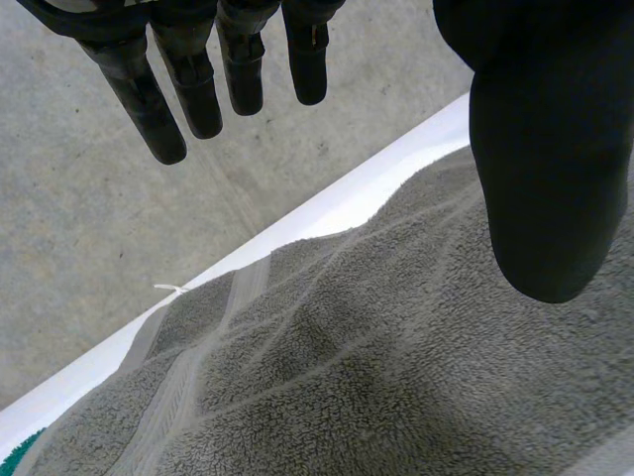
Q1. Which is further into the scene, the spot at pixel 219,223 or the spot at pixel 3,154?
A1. spot at pixel 219,223

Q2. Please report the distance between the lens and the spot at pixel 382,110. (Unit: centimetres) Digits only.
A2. 85.4

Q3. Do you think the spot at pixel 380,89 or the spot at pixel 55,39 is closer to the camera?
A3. spot at pixel 55,39

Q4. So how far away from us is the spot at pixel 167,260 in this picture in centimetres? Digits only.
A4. 66.7

